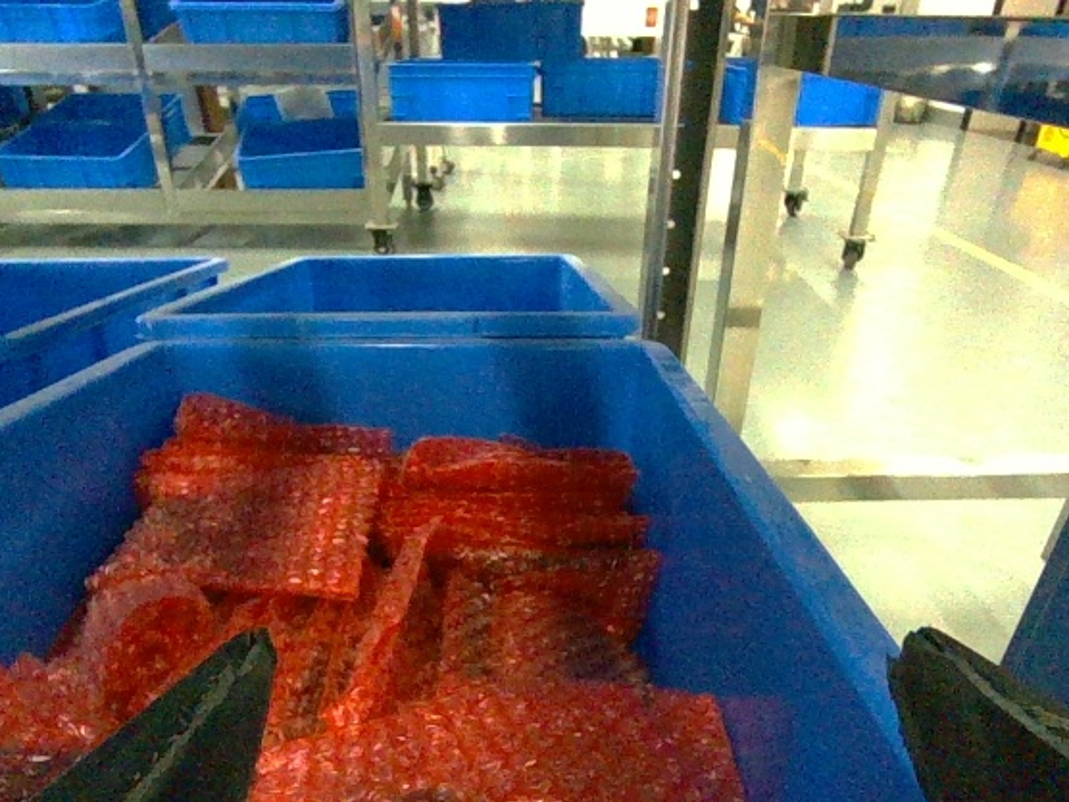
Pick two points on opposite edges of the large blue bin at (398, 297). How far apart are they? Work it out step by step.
Real size ≈ 34.7 cm
Edge pixels: (191, 297), (620, 297)
Apparent size = 620 - 191 = 429 px
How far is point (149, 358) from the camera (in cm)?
48.7
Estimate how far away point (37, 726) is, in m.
0.26
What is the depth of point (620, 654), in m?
0.41
